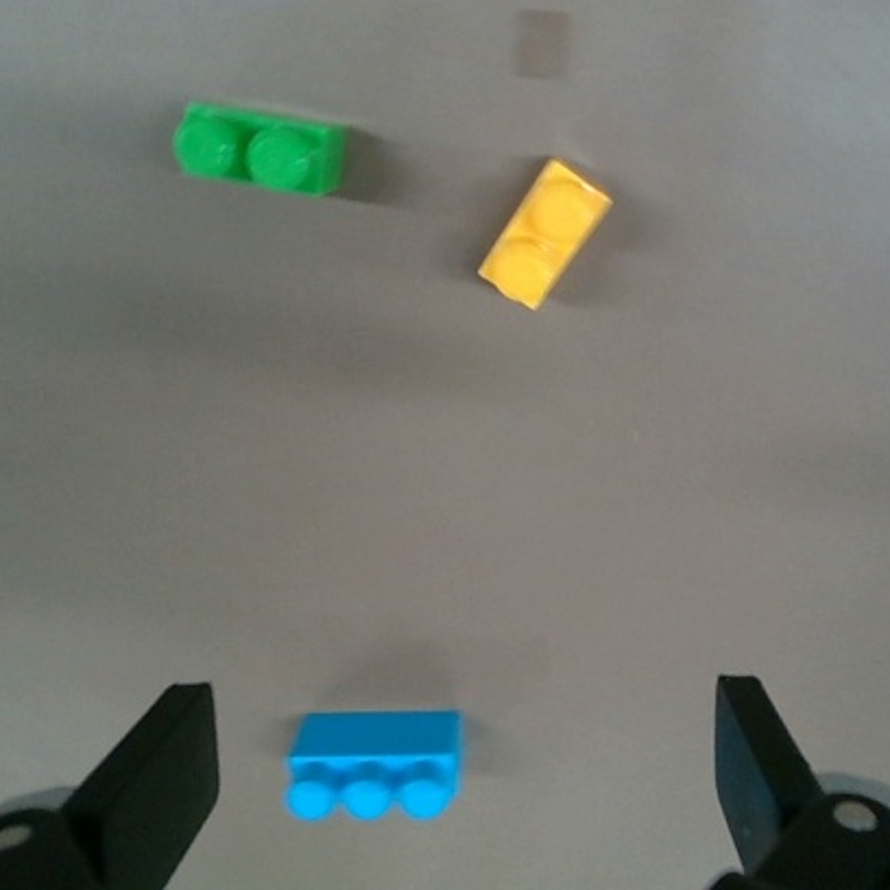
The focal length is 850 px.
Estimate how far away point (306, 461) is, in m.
0.462
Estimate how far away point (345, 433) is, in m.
0.457
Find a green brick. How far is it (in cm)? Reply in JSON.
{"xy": [282, 153], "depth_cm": 35.8}
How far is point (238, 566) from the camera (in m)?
0.484
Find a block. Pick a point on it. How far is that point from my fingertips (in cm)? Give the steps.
Where the fingertips would meet: pixel (470, 695), depth ~ 16.4 cm
Block: pixel (563, 208), depth ~ 36.9 cm
Forward = object depth - fingertip depth = 36.9 - 16.4 = 20.5 cm
Right of the fingertips ~ 2.8 cm
Down from the fingertips ~ -13.5 cm
Straight-line distance = sqrt(forward**2 + right**2 + down**2) = sqrt(20.5**2 + 2.8**2 + (-13.5)**2) = 24.7 cm
